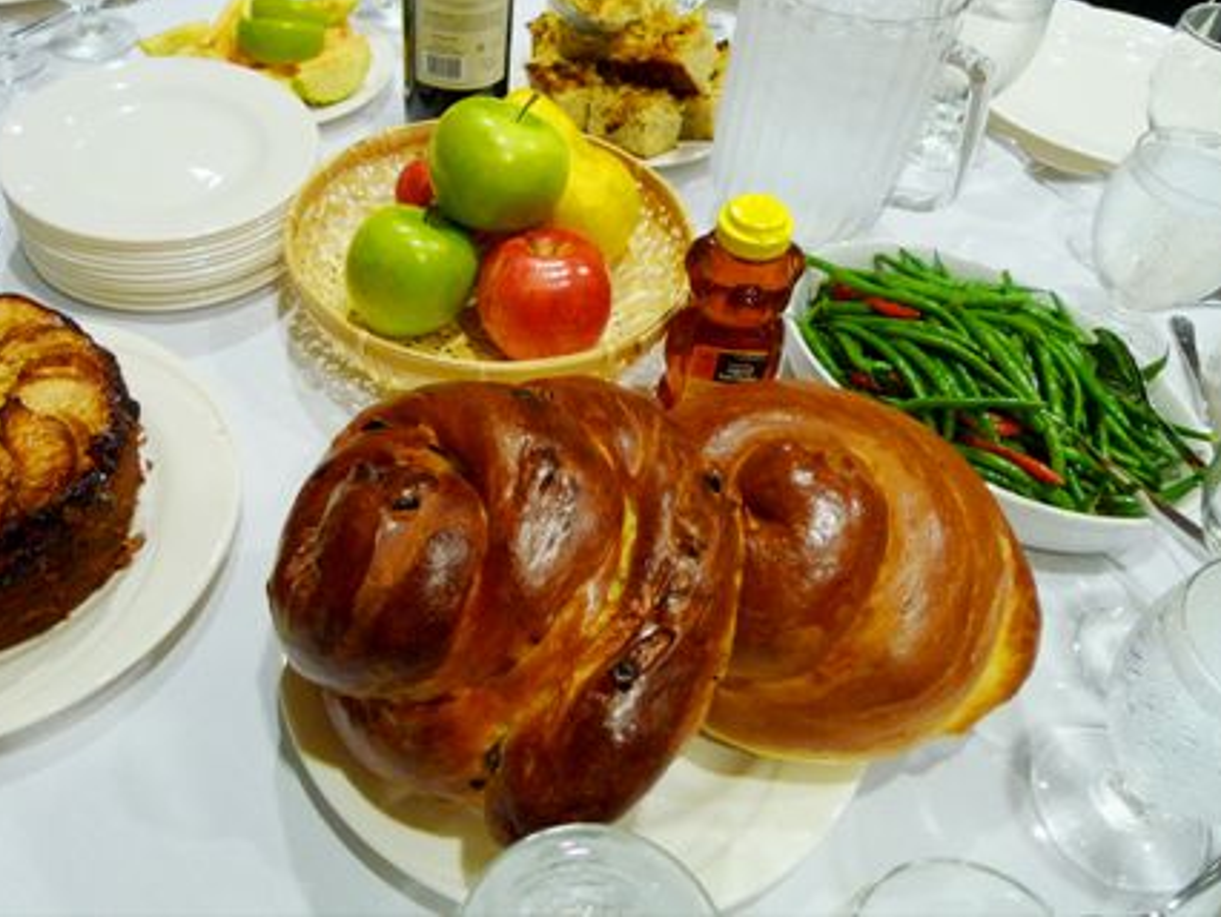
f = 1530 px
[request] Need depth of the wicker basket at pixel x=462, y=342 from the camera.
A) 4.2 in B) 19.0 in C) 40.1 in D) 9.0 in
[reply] C
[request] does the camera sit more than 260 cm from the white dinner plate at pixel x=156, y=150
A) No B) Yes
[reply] A
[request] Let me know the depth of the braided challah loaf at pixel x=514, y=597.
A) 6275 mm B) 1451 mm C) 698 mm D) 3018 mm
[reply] C
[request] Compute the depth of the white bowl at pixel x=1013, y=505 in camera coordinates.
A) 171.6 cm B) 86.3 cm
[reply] B
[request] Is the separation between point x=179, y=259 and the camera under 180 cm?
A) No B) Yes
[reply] B
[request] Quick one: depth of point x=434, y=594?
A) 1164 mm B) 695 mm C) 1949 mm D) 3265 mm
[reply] B
